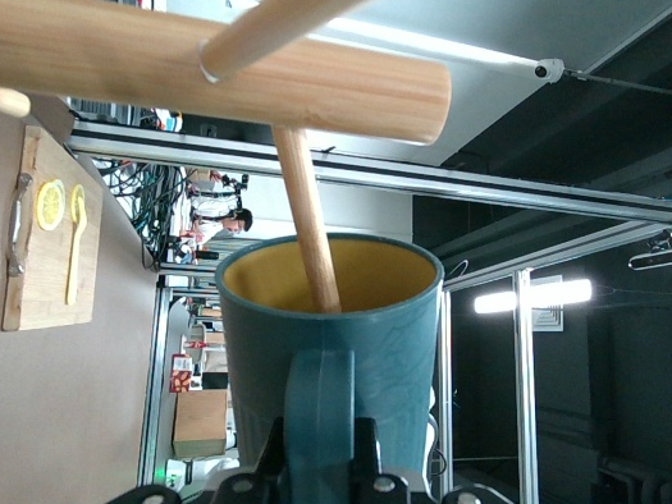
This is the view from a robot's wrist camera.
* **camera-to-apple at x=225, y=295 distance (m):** not in the image
* **real distance the thin peg at x=305, y=221 to pixel x=124, y=28 (m):** 0.071
